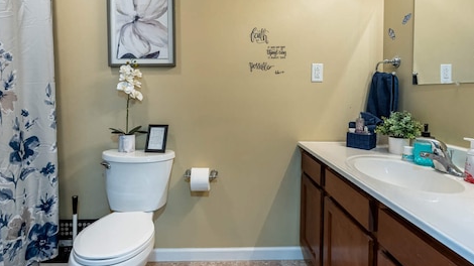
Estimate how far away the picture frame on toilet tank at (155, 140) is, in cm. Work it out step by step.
Opposite edges: (156, 124), (156, 153)
True span ≈ 18.7 cm
Span in the image = 153 − 124 = 29 px
Focal length ≈ 260 px
Distance = focal length × true span / span in the image = 260 × 18.7 / 29 = 167.7 cm
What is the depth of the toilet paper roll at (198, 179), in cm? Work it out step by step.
Opposite edges: (199, 167), (199, 192)
True span ≈ 15.7 cm
Span in the image = 192 − 167 = 25 px
Distance = focal length × true span / span in the image = 260 × 15.7 / 25 = 163.3 cm
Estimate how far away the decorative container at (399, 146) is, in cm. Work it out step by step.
Opposite edges: (388, 142), (410, 142)
True span ≈ 11.9 cm
Span in the image = 410 − 388 = 22 px
Distance = focal length × true span / span in the image = 260 × 11.9 / 22 = 140.6 cm
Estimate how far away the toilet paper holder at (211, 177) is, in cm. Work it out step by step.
Opposite edges: (183, 175), (218, 175)
True span ≈ 23.1 cm
Span in the image = 218 − 183 = 35 px
Distance = focal length × true span / span in the image = 260 × 23.1 / 35 = 171.6 cm
